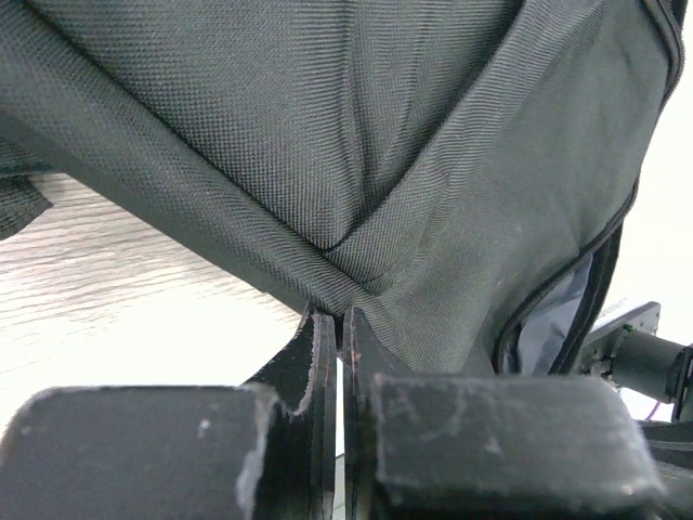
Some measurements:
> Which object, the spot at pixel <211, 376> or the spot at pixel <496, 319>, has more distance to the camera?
The spot at pixel <496, 319>.
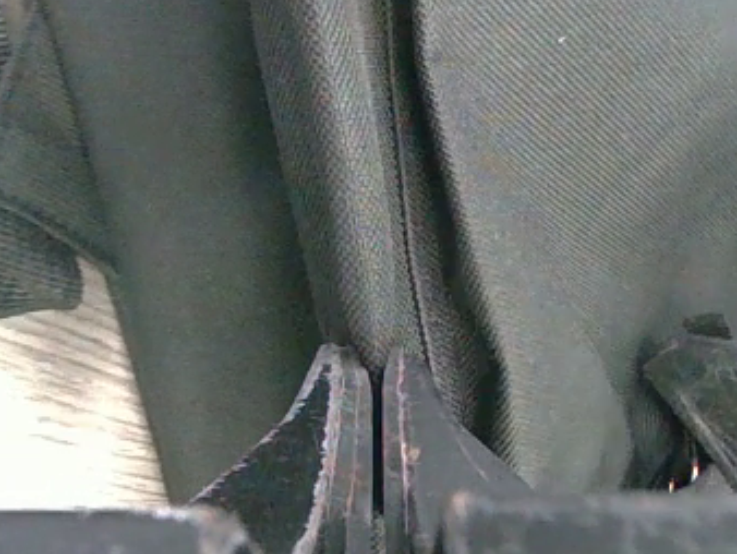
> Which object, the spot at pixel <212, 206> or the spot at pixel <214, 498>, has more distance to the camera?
The spot at pixel <212, 206>.
